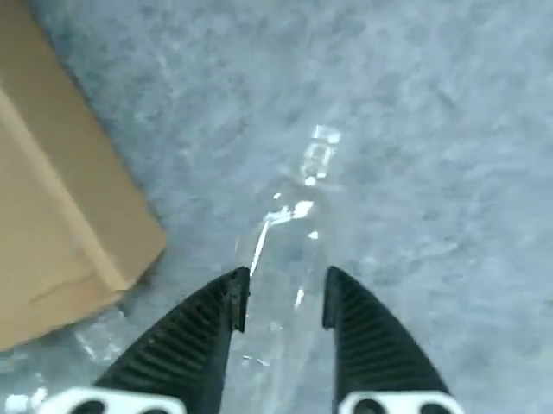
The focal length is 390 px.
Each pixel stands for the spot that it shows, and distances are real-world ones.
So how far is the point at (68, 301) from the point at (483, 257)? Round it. That's roughly 6 inches.
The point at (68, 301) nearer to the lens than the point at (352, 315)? nope
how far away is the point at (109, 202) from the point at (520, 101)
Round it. Close to 5 inches.
